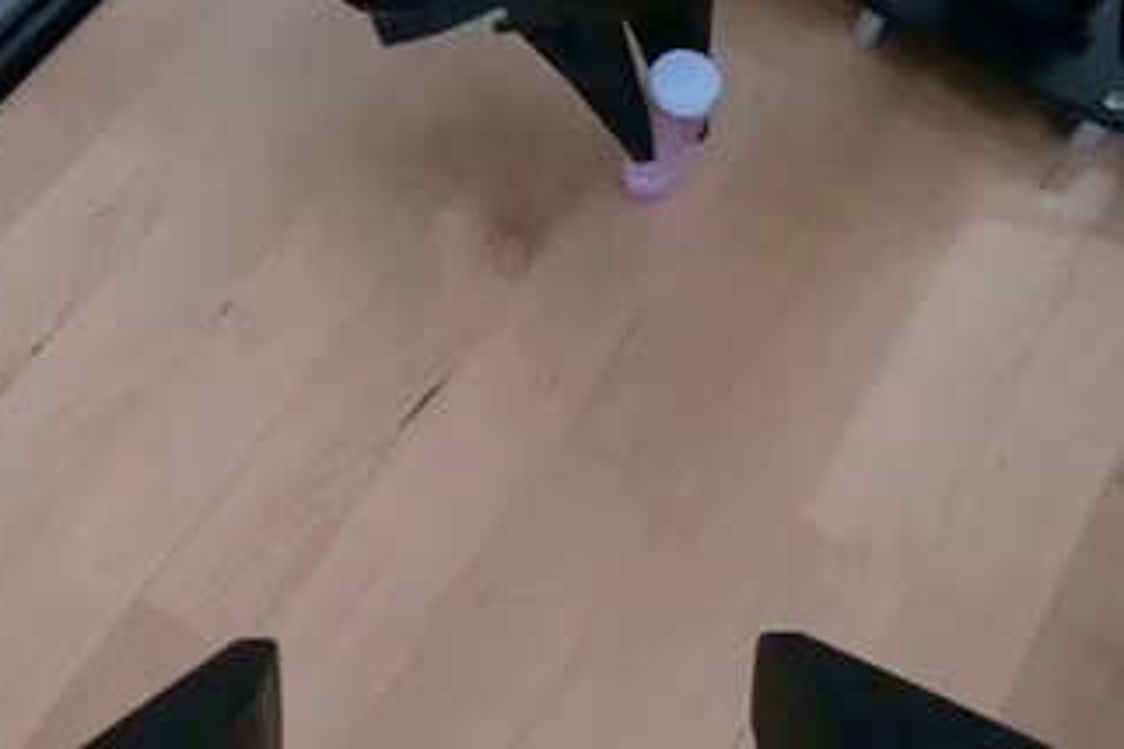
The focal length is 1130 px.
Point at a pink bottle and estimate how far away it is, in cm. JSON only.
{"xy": [684, 75], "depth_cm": 43.1}
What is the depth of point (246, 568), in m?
0.416
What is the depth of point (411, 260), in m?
0.468
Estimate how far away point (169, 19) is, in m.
0.513
